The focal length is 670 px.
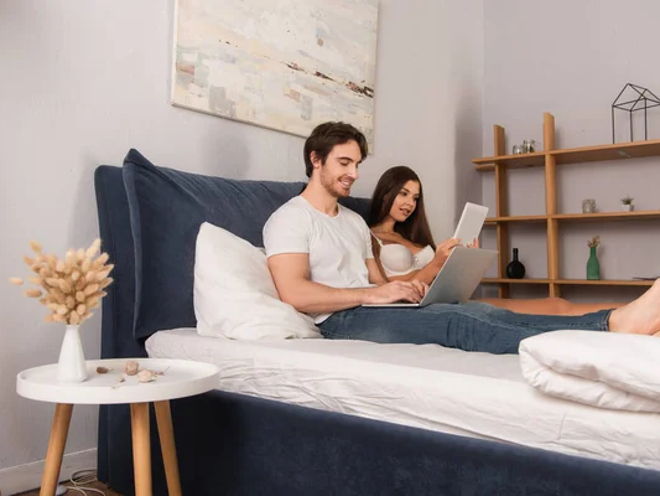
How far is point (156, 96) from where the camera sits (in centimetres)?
226

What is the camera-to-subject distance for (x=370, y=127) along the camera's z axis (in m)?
3.25

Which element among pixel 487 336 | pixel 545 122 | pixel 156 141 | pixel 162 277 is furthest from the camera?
pixel 545 122

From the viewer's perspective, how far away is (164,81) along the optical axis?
7.51ft

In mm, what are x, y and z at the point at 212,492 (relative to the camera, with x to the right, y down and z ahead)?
(-281, 584, 1607)

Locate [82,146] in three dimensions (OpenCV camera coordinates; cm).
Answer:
(-75, -31, 204)

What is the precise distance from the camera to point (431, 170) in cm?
378

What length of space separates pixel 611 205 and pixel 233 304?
2690mm

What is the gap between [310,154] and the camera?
230 cm

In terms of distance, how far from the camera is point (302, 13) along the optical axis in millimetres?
2812

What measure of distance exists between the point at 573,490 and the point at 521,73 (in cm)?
350

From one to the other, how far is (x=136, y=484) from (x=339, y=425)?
1.35 ft

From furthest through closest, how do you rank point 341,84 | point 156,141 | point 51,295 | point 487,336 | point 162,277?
point 341,84 → point 156,141 → point 162,277 → point 487,336 → point 51,295

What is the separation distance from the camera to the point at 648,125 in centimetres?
364

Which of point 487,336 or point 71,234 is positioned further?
point 71,234

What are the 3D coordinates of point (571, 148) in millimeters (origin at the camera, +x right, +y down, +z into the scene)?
(1368, -565, 3820)

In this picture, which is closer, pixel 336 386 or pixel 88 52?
pixel 336 386

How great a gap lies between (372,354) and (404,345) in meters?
0.19

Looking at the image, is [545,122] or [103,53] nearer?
[103,53]

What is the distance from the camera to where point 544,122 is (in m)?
3.76

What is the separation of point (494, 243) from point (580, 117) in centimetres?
89

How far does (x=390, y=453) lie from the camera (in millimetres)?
1260

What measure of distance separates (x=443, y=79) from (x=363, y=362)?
282cm
